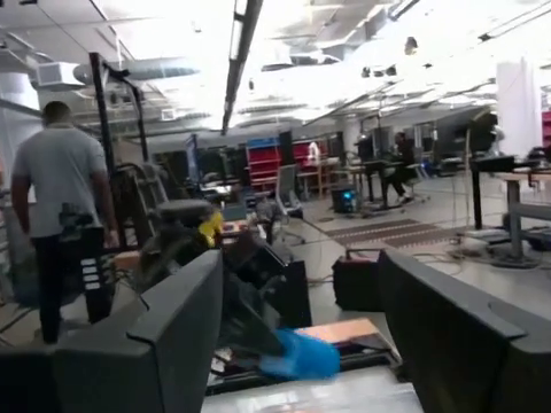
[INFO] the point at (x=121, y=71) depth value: 7.6 ft
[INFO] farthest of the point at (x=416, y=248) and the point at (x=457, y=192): The point at (x=457, y=192)
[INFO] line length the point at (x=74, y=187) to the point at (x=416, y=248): 10.6 ft
